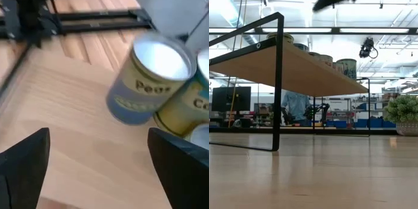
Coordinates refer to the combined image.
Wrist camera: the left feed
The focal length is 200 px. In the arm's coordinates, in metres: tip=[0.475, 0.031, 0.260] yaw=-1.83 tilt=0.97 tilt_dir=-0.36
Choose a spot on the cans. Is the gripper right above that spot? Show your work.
Cans: at (151, 82)
Going straight down, the gripper lands at: (75, 184)
Gap right in the image ≈ 0.061 m
Gap up in the image ≈ 0.077 m
Image right, in the arm's axes = (cos(yaw), sin(yaw)) = (cos(-1.83), sin(-1.83)) = (-0.256, -0.967)
Image up, in the arm's axes = (-sin(yaw), cos(yaw)) = (0.967, -0.256)
Move = gap right × image right + gap up × image up = 0.061 × (-0.256, -0.967) + 0.077 × (0.967, -0.256) = (0.059, -0.079) m
Goal = tip + move = (0.475, 0.031) + (0.059, -0.079) = (0.534, -0.048) m
Length of the move = √(0.059² + (-0.079)²) = 0.099 m
Lined up (within 0.02 m)? 0.099 ≥ 0.02, so no
